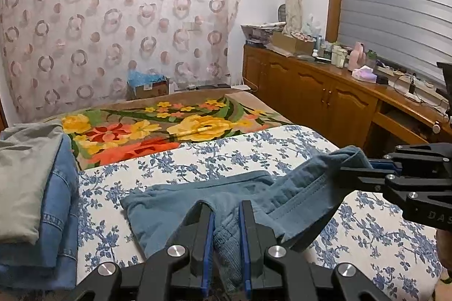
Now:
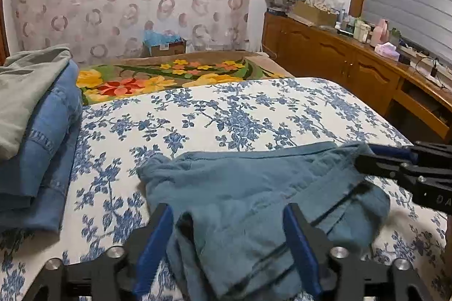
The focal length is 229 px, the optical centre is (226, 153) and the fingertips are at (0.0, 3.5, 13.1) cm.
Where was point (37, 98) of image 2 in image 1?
[44, 184]
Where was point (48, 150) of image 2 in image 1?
[60, 228]
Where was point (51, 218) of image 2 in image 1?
[70, 280]
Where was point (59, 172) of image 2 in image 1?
[69, 241]
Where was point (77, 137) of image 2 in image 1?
[77, 205]
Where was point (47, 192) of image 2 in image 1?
[62, 260]
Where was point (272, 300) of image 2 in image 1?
out of view
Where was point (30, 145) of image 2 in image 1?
[45, 226]
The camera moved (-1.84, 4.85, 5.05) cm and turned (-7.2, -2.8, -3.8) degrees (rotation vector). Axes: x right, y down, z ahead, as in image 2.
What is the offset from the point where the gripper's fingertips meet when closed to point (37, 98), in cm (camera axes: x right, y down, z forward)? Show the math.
Match in image 1: (44, 184)
Lens distortion: too large to triangulate
Depth by eye: about 15.5 cm
Right of the camera: about -17.7 cm
Down from the camera: about -5.2 cm
From the fingertips = (right, down, depth) - fingertips = (-17.7, -5.2, 15.5) - (0.0, 3.5, 13.1) = (-17.7, -8.7, 2.4) cm
Is that point where the fingertips would close? no
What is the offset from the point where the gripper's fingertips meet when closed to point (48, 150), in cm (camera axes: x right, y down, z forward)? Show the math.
Match in image 1: (60, 228)
Lens distortion: too large to triangulate
Depth by eye: about 16.1 cm
Right of the camera: about -16.1 cm
Down from the camera: about -0.2 cm
From the fingertips = (right, down, depth) - fingertips = (-16.1, -0.2, 16.1) - (0.0, 3.5, 13.1) = (-16.1, -3.7, 3.0) cm
Is that point where the fingertips would close? no
